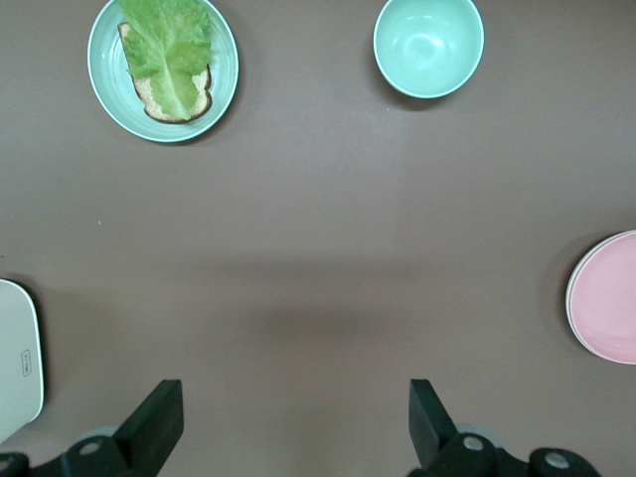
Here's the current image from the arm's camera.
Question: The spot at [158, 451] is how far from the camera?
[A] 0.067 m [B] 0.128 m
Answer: B

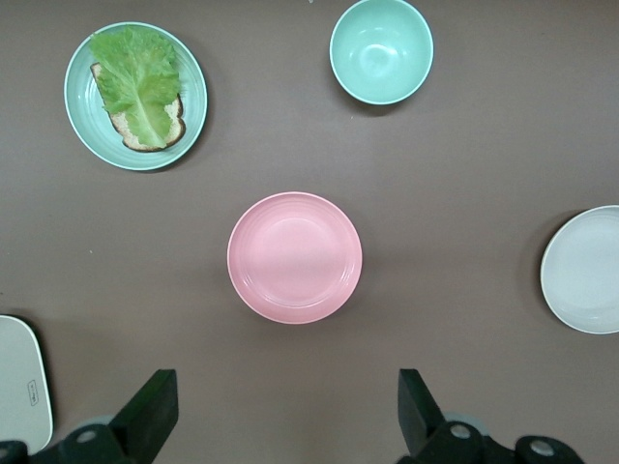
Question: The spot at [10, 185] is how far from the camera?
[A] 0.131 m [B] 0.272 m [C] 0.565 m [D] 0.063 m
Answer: C

